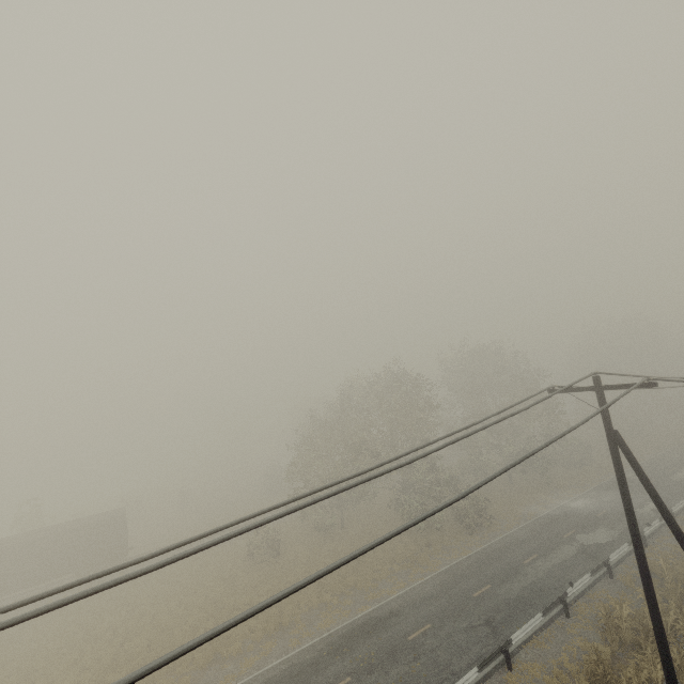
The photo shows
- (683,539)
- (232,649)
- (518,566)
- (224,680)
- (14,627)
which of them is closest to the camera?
(683,539)

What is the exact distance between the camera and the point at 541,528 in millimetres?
27312

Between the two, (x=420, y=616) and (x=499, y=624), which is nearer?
(x=499, y=624)

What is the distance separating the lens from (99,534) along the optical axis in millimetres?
30656

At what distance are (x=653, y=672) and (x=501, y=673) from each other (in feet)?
18.2

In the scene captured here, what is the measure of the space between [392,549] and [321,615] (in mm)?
8515

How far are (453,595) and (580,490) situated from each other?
22665 millimetres

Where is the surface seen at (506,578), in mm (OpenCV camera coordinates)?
(10201, 14720, 21266)

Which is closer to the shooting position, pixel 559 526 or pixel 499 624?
pixel 499 624

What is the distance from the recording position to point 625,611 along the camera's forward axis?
15.6 meters

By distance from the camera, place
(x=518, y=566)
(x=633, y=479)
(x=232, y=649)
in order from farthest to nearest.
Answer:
(x=633, y=479) → (x=518, y=566) → (x=232, y=649)

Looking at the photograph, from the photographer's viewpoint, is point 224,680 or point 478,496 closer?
point 224,680

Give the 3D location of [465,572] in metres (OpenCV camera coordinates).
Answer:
(8.21, 15.32, 22.75)

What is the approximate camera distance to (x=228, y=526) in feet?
18.5

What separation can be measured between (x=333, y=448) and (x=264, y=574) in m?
12.1

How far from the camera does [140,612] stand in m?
23.5

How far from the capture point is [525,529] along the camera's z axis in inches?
1088

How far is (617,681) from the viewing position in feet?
41.3
